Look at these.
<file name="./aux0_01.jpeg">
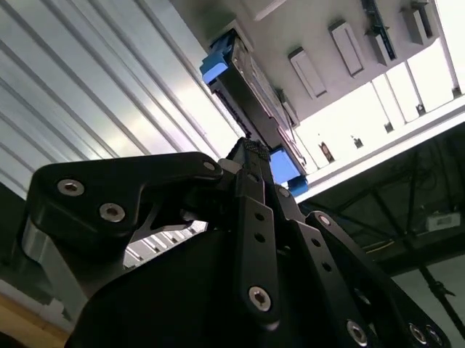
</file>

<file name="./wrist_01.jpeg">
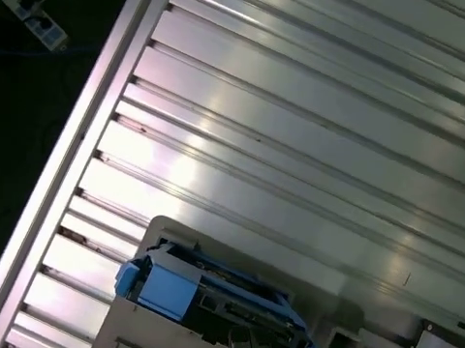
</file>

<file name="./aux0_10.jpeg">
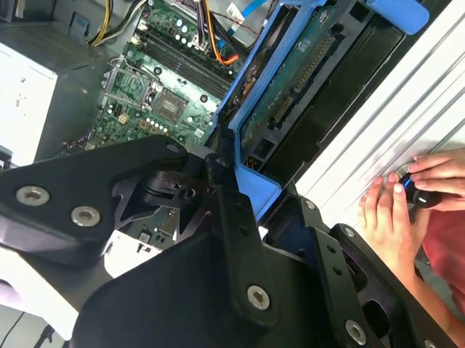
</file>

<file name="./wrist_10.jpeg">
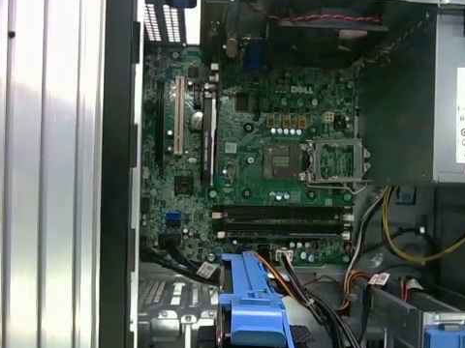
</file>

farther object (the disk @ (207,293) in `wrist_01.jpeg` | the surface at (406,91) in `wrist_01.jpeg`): the surface at (406,91) in `wrist_01.jpeg`
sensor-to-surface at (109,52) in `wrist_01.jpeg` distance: 373 mm
